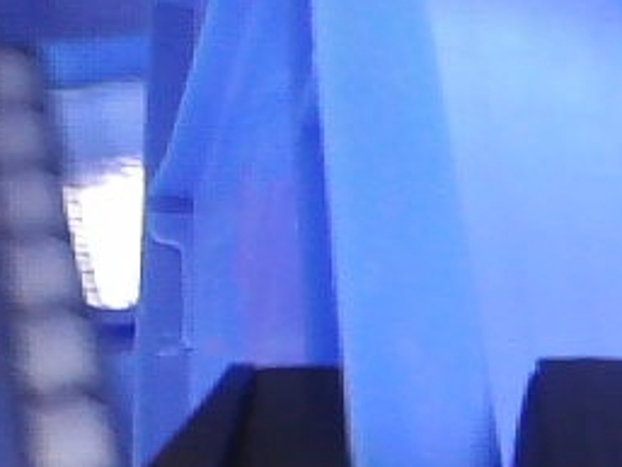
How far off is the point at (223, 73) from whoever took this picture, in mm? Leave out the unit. 240
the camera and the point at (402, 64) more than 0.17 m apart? no
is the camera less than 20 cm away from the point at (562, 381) yes
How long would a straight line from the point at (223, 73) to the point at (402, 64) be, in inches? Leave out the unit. 5.1
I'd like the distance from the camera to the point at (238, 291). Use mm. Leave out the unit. 222
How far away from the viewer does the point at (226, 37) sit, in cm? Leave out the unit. 23.9
